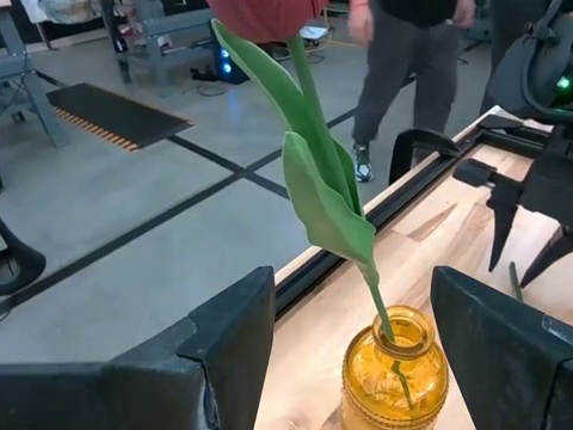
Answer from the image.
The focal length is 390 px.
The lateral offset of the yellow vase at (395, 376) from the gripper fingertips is 1.3 inches right.
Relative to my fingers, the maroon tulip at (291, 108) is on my left.
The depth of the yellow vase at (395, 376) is 8.5 inches.
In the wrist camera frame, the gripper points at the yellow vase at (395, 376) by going down.
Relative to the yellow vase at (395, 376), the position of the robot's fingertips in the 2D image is higher.
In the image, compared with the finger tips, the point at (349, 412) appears lower.
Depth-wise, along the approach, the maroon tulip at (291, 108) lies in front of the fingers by 1.1 inches.
